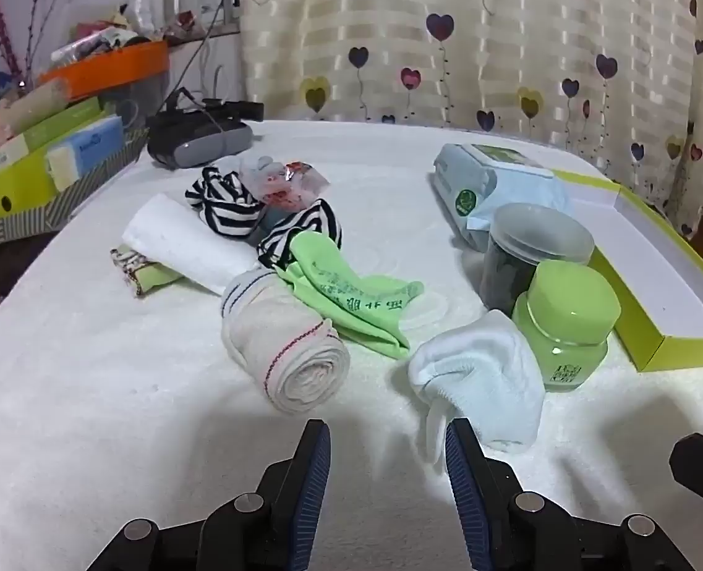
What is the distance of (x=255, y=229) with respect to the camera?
0.265 metres

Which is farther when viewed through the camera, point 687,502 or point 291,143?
point 291,143

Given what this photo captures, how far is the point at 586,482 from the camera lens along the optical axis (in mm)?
141

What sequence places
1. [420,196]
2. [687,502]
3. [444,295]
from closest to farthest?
[687,502] → [444,295] → [420,196]

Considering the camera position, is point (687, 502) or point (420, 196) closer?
point (687, 502)

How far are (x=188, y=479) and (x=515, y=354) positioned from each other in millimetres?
158

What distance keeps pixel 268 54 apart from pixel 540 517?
2.459ft

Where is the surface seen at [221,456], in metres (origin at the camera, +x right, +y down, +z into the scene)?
(-0.063, 0.079, 0.160)

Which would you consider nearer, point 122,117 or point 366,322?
point 366,322

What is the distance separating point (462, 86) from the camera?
0.711 metres

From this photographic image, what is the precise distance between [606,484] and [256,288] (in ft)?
0.671

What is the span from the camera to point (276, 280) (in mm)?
196

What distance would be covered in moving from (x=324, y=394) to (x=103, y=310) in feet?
0.611

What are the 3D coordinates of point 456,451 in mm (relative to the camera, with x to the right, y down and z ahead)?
(29, 47, 97)

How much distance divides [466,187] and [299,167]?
0.456 ft

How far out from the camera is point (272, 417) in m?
0.179

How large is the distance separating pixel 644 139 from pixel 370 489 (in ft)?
3.475

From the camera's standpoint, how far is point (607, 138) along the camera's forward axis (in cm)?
78.3

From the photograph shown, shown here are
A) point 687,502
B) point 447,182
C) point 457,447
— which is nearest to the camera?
point 457,447

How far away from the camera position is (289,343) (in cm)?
16.0

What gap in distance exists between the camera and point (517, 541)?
0.060 meters

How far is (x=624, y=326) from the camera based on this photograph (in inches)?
8.40

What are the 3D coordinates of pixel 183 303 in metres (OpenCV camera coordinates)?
(-0.116, 0.010, 0.246)
